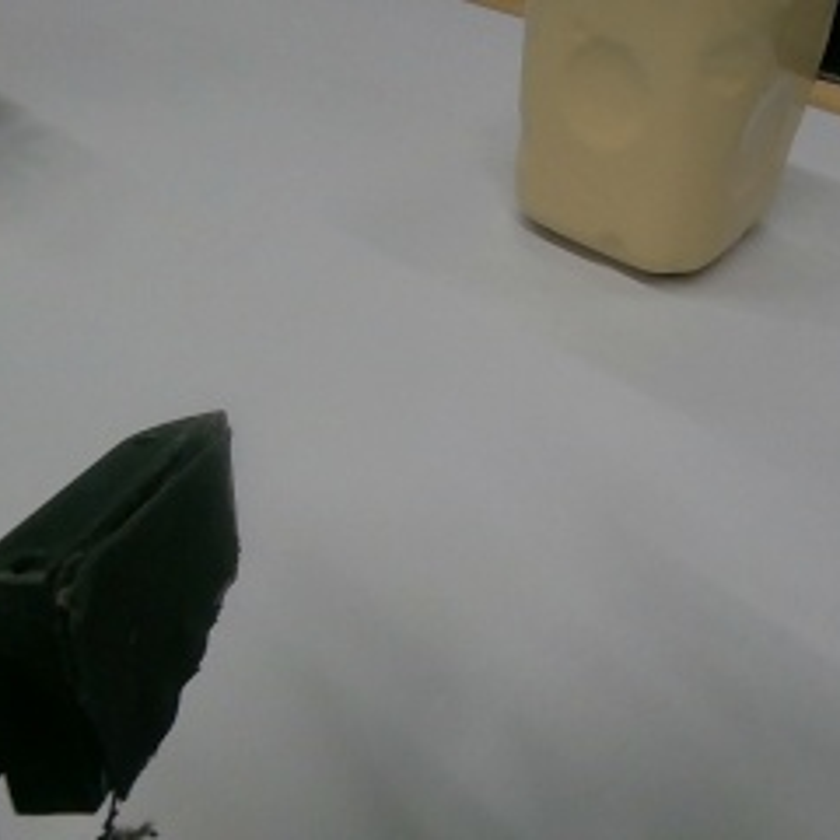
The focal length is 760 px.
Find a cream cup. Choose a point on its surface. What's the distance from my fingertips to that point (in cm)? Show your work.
Where the fingertips would meet: pixel (530, 463), depth: about 11.2 cm
Cream cup: pixel (666, 120), depth: about 22.9 cm
Forward = object depth - fingertip depth = 22.9 - 11.2 = 11.7 cm
Right of the fingertips: about 5.0 cm
Down from the fingertips: about -9.7 cm
Distance = sqrt(forward^2 + right^2 + down^2) = sqrt(11.7^2 + 5.0^2 + (-9.7)^2) = 16.0 cm
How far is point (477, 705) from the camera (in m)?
0.162
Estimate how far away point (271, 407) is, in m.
0.226
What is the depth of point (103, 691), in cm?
6.7
